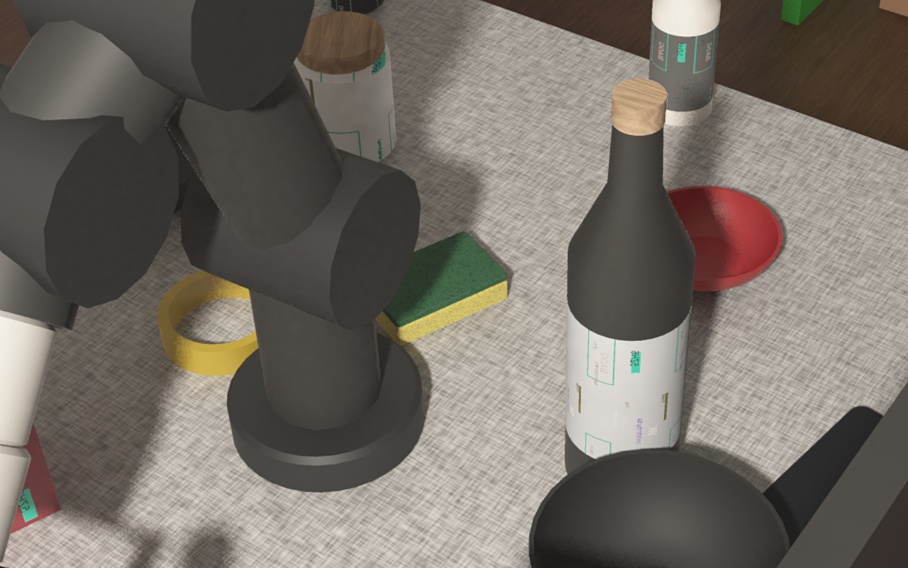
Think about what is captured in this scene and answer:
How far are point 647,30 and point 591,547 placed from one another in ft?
7.131

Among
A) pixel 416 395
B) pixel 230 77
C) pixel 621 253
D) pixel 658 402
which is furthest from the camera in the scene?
pixel 416 395

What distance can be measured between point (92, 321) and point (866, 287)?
0.582m

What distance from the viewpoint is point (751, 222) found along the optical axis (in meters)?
1.218

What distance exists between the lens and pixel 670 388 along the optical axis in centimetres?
97.8

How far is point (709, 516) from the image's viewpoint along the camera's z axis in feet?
3.265

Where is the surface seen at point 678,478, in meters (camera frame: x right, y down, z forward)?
(0.142, 0.122, 0.998)

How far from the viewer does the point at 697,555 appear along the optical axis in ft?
3.265

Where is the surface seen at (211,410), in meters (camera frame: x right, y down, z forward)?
(-0.171, 0.089, 1.117)

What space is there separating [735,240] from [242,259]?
0.439 m

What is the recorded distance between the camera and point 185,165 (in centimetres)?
132.4

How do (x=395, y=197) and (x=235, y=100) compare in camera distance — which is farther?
(x=395, y=197)

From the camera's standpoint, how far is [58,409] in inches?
44.23

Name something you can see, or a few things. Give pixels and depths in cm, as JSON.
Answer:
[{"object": "bottle", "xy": [628, 296], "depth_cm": 91.5}, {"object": "jar", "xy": [350, 82], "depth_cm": 125.1}]

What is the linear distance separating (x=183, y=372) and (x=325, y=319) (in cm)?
21.4

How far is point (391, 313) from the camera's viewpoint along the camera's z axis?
1.147m

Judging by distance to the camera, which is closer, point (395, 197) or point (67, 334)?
point (395, 197)

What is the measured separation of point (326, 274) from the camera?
0.921m
